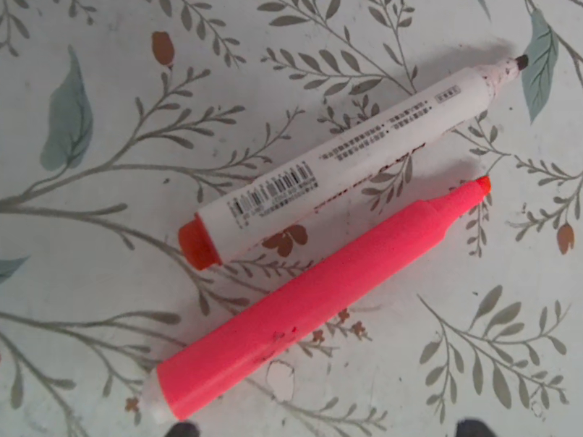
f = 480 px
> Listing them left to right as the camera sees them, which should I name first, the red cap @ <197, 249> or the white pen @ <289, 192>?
The red cap.
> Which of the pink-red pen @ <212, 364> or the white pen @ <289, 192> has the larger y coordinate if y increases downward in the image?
The pink-red pen.
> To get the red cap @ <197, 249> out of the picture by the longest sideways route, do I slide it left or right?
Right.
